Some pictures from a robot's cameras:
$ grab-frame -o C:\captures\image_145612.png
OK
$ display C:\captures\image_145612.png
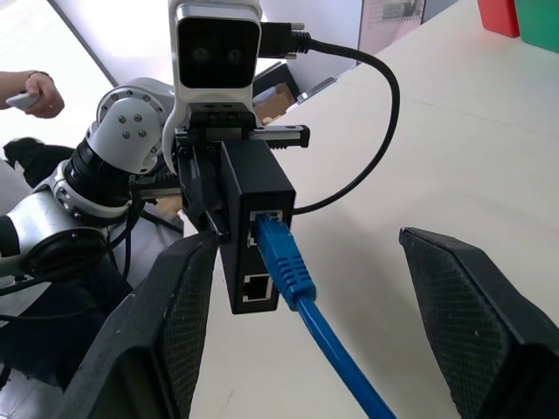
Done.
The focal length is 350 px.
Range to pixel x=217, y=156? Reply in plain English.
17.1cm or so.
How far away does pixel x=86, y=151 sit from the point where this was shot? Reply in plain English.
25.9cm.
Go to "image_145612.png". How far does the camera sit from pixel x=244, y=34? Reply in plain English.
15.7cm, roughly.
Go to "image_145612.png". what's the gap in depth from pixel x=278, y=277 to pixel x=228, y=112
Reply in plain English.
by 7.4cm
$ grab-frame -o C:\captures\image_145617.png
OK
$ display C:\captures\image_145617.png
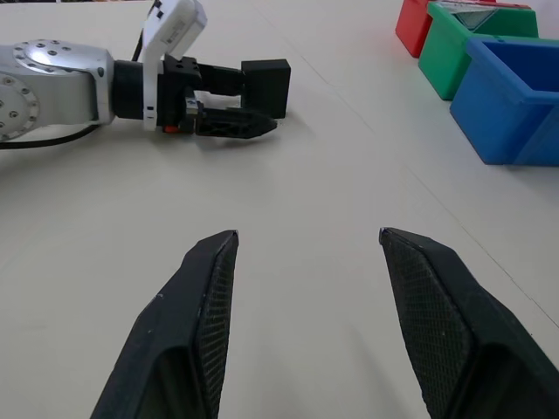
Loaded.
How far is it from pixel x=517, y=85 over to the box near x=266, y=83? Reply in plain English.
About 21.5cm, straight-line.
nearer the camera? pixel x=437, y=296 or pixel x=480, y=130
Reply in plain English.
Pretty sure it's pixel x=437, y=296.
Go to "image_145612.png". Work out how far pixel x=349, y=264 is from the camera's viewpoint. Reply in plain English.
29.3cm, roughly.
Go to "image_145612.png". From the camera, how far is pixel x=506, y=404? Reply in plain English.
Depth: 6.1cm.
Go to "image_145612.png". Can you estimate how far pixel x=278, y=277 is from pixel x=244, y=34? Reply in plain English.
Around 11.4cm, point to point.
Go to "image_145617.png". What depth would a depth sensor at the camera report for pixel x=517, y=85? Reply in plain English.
Depth: 28.6cm.
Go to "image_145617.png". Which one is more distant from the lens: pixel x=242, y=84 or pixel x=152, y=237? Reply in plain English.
Pixel x=242, y=84 is more distant.
